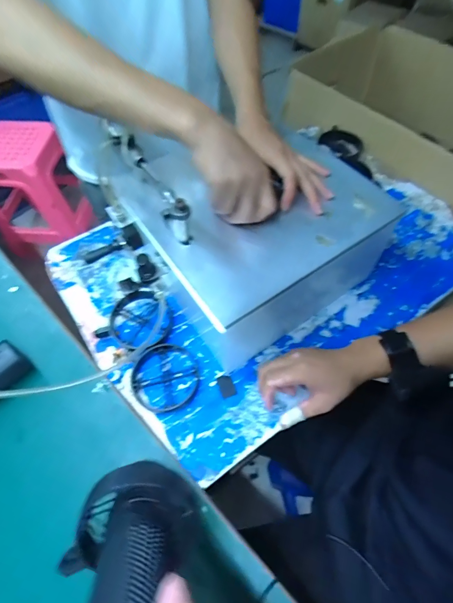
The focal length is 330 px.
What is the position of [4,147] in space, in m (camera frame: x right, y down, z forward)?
(-0.885, -0.616, 1.310)

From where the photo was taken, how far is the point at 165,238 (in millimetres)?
434

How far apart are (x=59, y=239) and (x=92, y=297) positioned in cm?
107.2

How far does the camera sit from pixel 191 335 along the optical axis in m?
0.531

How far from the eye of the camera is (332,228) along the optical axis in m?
0.422

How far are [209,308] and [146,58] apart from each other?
455 millimetres

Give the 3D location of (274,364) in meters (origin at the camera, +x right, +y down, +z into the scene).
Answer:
(0.065, 0.085, 0.444)

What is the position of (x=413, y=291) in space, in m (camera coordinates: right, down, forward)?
(0.318, -0.018, 0.559)

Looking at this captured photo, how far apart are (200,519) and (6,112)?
179.6cm

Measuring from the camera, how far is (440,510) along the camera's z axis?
32.0cm

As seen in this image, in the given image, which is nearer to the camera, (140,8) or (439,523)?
(439,523)

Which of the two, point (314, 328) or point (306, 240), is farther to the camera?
point (314, 328)

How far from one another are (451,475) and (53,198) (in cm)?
154.8

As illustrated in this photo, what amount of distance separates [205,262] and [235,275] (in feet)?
0.131

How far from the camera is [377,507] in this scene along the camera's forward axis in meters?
0.390

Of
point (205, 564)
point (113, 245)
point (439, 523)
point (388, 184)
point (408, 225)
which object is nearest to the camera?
point (439, 523)

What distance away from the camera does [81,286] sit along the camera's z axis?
0.591 meters

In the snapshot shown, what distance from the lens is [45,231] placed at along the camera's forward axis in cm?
145.3

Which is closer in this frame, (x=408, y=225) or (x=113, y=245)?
(x=113, y=245)

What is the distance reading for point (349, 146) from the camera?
0.781m

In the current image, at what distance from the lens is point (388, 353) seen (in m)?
0.428

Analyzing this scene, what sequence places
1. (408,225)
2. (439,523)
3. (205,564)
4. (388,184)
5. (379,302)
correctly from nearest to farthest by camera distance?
1. (439,523)
2. (205,564)
3. (379,302)
4. (408,225)
5. (388,184)

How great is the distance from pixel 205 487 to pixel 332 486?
0.171 m
